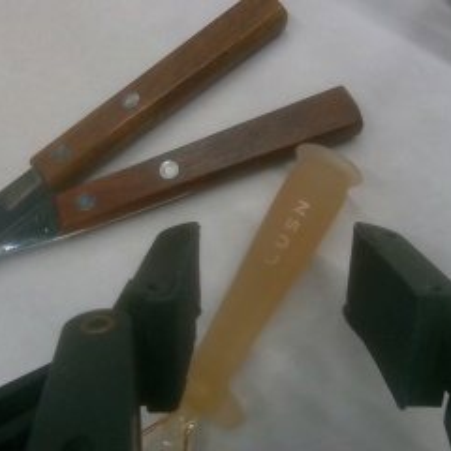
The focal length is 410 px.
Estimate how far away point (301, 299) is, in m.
0.122
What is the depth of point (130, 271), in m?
0.127
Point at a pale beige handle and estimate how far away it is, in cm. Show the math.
Location: (312, 194)
Endpoints: (204, 414), (334, 153)
Size in the image = √((334 − 204)² + (414 − 153)²) = 292 px
Physical size ≈ 7.8 cm
Depth = focal length × physical size ÷ size in the image = 410 × 7.8 ÷ 292 = 11.0 cm
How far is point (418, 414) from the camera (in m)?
0.112
